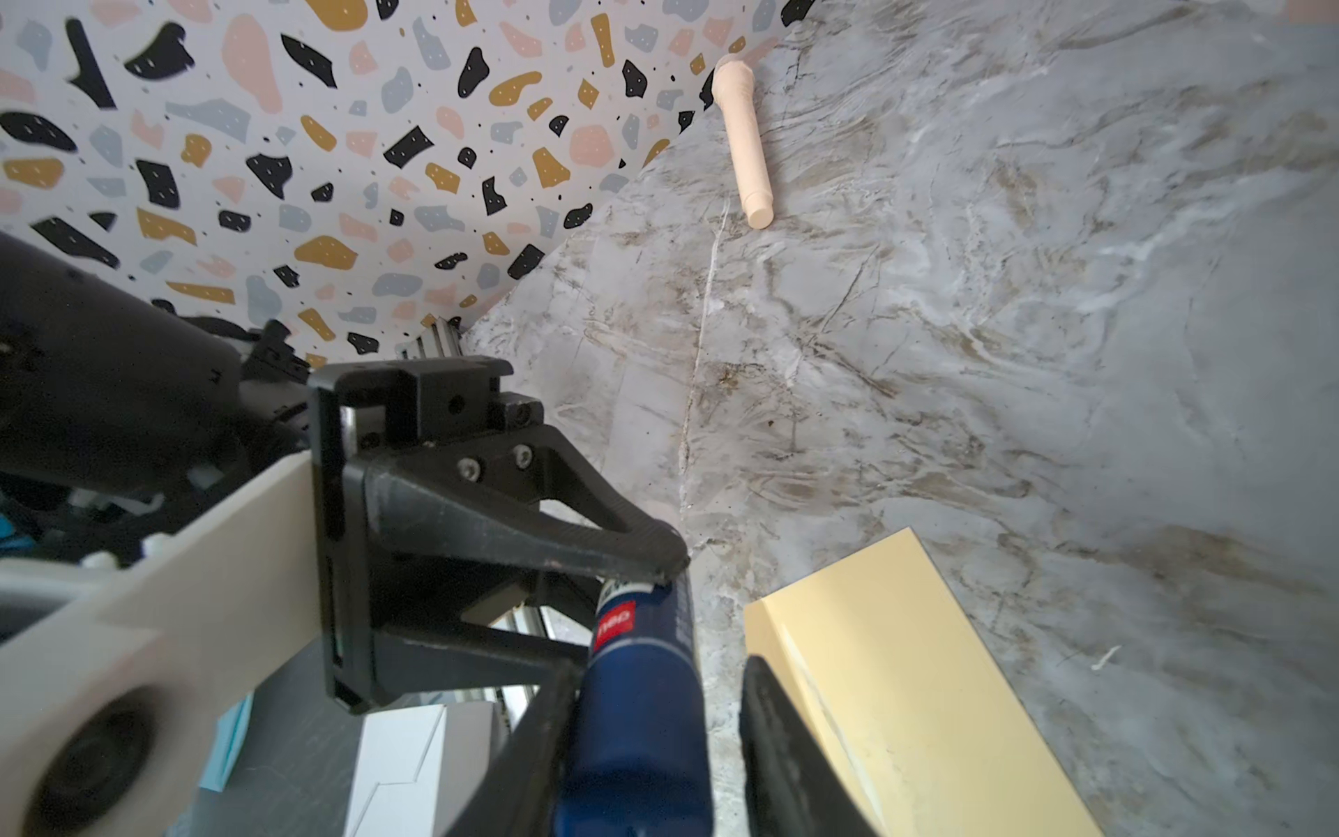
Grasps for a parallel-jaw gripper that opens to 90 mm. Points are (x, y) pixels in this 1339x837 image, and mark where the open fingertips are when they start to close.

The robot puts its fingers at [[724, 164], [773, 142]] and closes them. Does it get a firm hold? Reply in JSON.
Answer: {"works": true}

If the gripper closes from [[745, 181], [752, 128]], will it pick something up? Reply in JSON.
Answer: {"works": false, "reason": "too_narrow"}

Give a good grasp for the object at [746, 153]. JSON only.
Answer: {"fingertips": [[726, 164], [772, 144]]}

